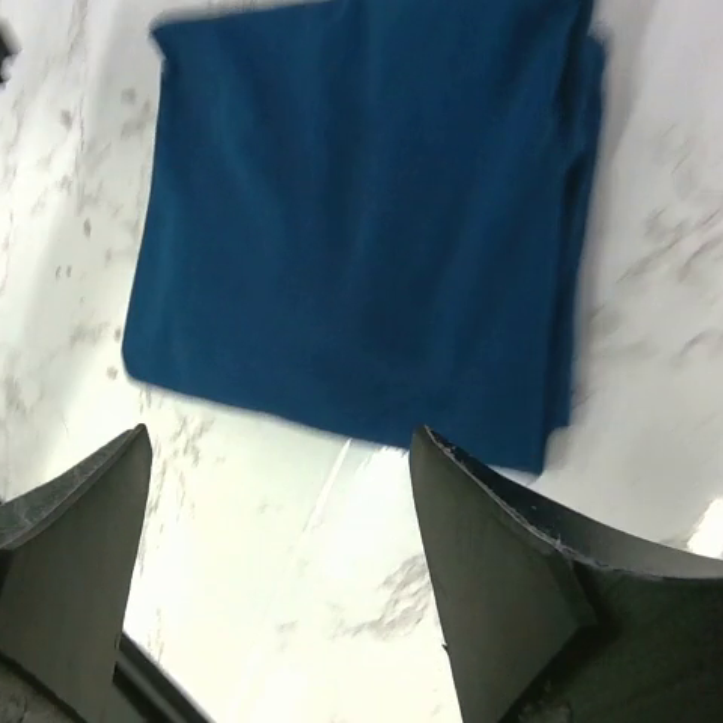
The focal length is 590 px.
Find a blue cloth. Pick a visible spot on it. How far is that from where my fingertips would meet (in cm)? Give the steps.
Where the fingertips would meet: pixel (278, 445), depth ≈ 14.9 cm
Blue cloth: pixel (360, 252), depth ≈ 27.3 cm
Forward = object depth − fingertip depth = 27.3 − 14.9 = 12.4 cm
Right of the fingertips ≈ 3.6 cm
Down from the fingertips ≈ -7.2 cm
Straight-line distance = √(forward² + right² + down²) = √(12.4² + 3.6² + (-7.2)²) = 14.8 cm
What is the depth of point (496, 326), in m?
0.243
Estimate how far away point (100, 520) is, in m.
0.109
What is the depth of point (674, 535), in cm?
21.8
